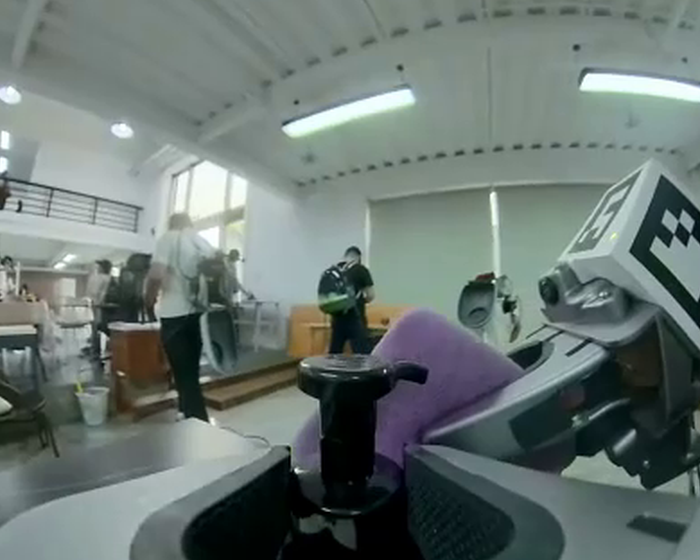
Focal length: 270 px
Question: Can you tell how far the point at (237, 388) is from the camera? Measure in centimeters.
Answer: 247.8 cm

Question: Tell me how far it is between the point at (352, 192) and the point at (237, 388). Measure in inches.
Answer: 123.5 in

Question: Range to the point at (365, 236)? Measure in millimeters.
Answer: 3946 mm

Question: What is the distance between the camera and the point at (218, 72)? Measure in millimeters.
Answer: 2014 mm

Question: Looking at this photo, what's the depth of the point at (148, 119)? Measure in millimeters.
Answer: 2165 mm

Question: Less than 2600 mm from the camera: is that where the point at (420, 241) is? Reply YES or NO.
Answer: NO

